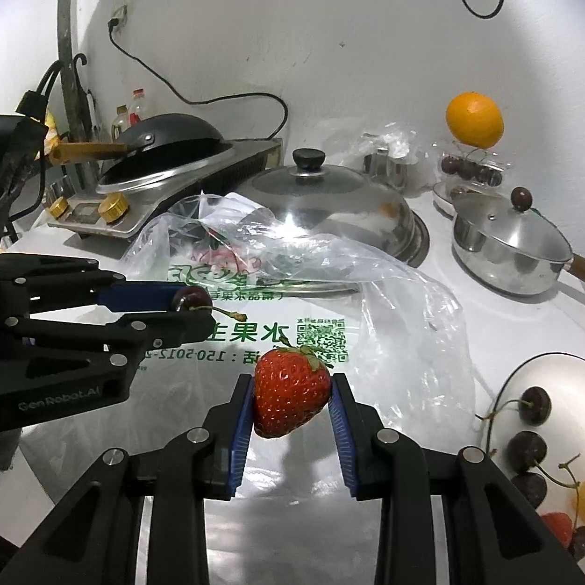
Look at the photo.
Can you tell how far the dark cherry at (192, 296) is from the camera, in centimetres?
15.6 centimetres

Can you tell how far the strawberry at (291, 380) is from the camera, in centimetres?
10.5 centimetres

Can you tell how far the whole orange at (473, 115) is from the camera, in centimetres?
27.8 centimetres

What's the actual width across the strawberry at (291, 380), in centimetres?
3.0 centimetres

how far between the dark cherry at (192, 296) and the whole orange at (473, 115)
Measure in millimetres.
425 millimetres

